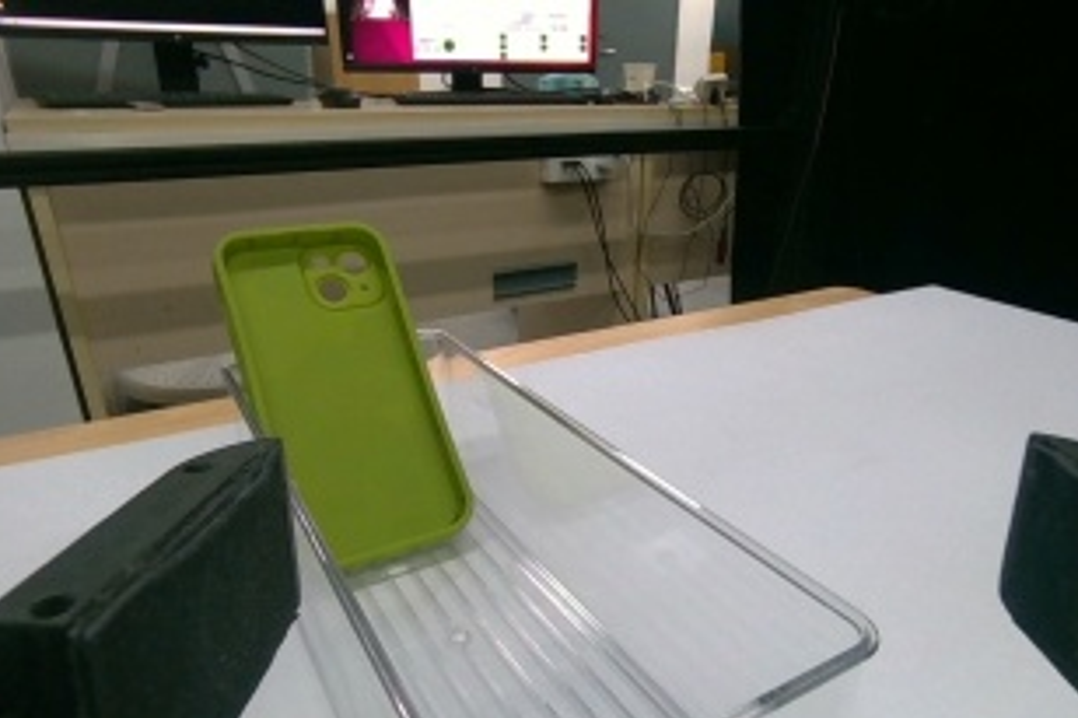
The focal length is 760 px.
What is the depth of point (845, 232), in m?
1.630
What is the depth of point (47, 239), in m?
1.210
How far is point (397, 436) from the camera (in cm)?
32.4
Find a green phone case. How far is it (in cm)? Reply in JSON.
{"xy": [334, 373], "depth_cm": 32.5}
